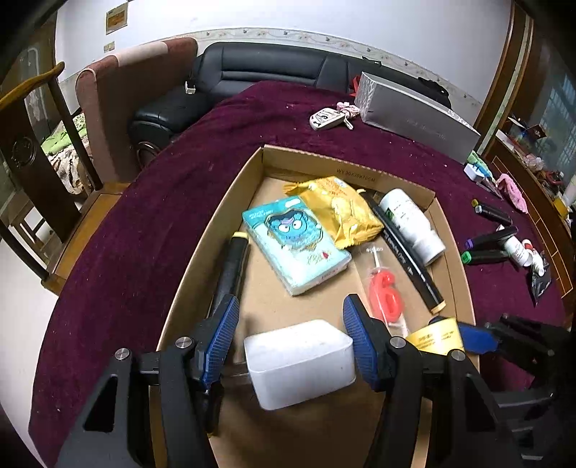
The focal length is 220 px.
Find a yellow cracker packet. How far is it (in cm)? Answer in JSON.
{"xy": [345, 215], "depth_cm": 16.7}
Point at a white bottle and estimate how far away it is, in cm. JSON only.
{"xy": [399, 207], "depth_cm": 18.9}
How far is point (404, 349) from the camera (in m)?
0.069
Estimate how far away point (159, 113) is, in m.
0.820
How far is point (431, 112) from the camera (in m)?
0.319
